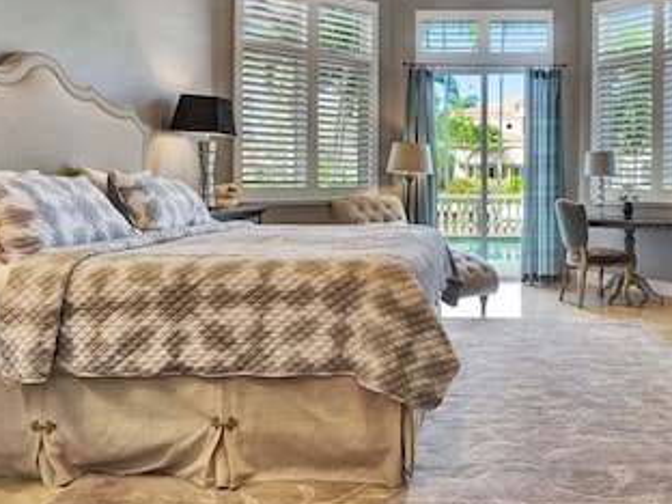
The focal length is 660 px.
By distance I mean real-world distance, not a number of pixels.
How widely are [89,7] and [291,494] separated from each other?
3.19 meters

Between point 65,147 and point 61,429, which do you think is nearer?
point 61,429

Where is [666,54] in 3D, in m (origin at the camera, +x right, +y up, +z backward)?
(3.05, 1.82, -5.50)

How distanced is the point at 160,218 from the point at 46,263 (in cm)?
134

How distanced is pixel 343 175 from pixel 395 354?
4407mm

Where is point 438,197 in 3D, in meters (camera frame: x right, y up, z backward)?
(1.10, 0.58, -6.84)

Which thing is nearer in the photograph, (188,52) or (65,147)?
(65,147)

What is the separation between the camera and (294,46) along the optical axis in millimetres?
6160

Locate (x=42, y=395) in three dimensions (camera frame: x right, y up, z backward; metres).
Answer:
(-0.99, -0.49, -2.61)

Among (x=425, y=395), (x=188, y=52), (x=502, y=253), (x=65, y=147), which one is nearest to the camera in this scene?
(x=425, y=395)

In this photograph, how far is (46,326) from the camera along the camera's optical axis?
8.12 feet

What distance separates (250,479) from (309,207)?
4084mm

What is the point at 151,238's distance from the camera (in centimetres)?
317

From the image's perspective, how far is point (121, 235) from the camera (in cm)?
334

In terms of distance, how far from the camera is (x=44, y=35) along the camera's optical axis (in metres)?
3.82

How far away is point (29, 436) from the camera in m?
2.65

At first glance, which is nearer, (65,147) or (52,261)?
(52,261)

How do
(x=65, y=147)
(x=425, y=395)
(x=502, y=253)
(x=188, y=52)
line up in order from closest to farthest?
(x=425, y=395) < (x=65, y=147) < (x=188, y=52) < (x=502, y=253)

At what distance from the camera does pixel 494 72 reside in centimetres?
651

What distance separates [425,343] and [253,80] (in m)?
4.33

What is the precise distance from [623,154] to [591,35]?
1.28 meters

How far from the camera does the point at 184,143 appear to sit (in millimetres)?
5295

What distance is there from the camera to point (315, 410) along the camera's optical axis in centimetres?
242
